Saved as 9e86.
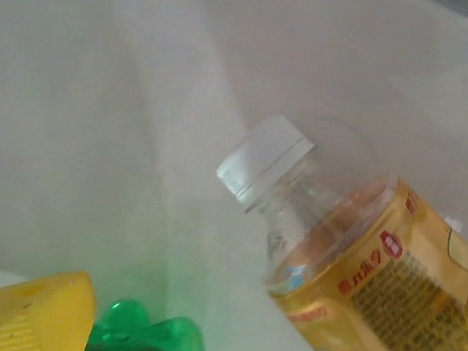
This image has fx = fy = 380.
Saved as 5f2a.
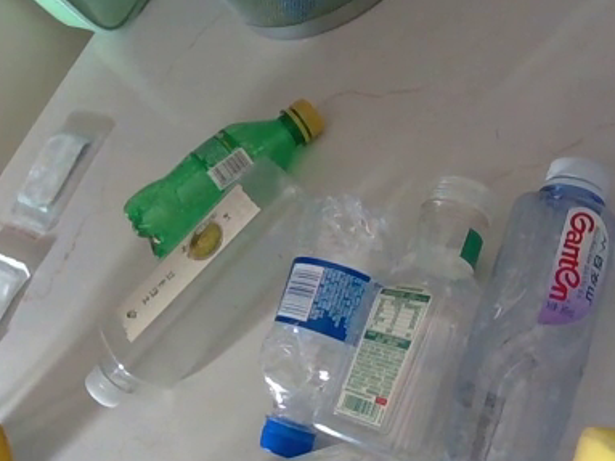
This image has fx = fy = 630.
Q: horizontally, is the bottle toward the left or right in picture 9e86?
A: Right.
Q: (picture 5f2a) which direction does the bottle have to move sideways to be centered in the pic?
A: Left.
